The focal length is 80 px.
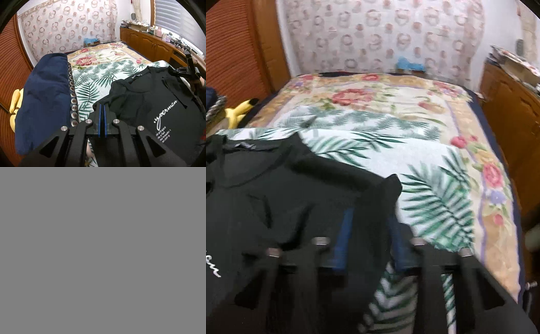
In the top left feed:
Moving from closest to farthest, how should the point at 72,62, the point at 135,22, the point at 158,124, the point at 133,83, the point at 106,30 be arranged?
the point at 158,124, the point at 133,83, the point at 72,62, the point at 135,22, the point at 106,30

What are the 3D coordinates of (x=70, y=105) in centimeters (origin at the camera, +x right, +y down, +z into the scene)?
(-6.6, 4.2, 15.3)

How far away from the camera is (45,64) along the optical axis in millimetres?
174

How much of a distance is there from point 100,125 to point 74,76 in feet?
1.913

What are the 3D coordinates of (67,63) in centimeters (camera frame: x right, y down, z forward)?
(-10.3, -6.3, 21.2)

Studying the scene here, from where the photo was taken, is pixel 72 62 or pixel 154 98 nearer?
pixel 154 98

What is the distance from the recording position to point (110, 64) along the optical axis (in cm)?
79.9

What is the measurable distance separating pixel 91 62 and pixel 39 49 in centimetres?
149.9

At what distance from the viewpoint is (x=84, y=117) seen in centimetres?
19.9

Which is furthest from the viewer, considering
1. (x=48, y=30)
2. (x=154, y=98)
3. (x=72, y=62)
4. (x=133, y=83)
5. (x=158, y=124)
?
(x=48, y=30)

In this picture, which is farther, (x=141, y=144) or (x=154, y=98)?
(x=154, y=98)

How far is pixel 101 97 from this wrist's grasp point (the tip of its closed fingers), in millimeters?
110

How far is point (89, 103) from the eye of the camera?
230 mm

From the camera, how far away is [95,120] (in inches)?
3.08

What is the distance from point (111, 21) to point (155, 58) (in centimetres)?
133.7

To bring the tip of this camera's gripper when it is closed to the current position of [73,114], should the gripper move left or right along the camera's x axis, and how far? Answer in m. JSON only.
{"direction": "left", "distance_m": 0.057}

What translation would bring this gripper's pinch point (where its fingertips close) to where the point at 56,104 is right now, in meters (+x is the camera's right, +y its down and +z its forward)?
(-0.090, 0.003, 0.004)

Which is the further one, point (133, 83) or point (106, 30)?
point (106, 30)

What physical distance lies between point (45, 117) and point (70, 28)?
1.849 metres

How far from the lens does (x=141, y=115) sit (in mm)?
188

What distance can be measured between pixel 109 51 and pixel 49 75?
1.032 meters

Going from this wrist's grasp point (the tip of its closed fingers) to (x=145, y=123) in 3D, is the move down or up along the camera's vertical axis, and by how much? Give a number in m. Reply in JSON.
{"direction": "down", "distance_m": 0.068}

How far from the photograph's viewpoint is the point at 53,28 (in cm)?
110.9

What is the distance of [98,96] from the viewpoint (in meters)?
0.244

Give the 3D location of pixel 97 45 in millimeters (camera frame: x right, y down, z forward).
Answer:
(-85, -660, 1191)

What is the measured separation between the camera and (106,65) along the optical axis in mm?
793

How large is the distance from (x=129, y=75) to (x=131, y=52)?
888 mm
